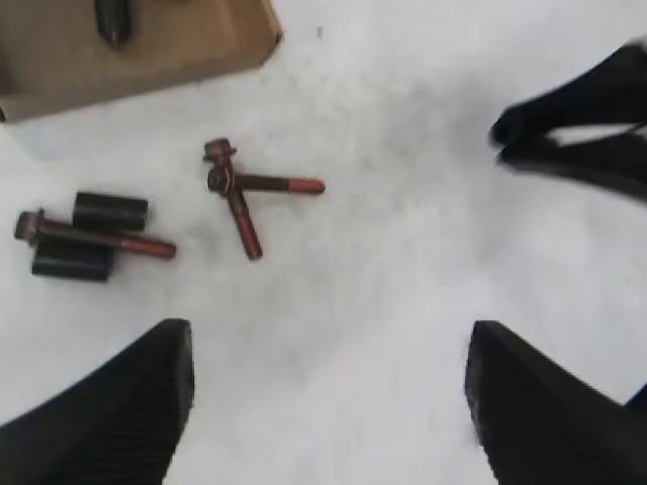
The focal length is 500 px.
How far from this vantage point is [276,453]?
276 millimetres

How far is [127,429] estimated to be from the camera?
0.09 metres

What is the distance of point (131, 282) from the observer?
0.873 ft

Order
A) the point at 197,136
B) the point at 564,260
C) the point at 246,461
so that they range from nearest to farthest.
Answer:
the point at 246,461
the point at 197,136
the point at 564,260

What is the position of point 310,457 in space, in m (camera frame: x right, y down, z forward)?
(-0.008, 0.133, 0.283)

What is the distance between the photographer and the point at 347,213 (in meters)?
0.32

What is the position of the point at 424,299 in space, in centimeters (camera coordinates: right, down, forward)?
(6.6, 5.2, 33.1)

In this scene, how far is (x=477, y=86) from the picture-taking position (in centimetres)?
39.0

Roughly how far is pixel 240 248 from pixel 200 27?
0.461 feet

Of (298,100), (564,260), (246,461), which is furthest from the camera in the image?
(564,260)

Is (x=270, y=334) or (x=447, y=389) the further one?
(x=447, y=389)

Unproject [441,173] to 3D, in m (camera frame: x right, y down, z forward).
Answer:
(0.084, -0.034, 0.359)

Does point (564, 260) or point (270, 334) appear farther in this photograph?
point (564, 260)

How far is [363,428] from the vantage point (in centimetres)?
29.8

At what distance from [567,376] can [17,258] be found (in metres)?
0.25

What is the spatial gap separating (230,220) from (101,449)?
0.22m

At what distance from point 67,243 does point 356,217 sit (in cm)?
16.7

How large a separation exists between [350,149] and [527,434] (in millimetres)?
260

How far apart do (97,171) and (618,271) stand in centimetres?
39.0

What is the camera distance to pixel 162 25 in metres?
0.30

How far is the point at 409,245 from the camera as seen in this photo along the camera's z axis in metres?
0.34

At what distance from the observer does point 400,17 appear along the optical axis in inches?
14.81
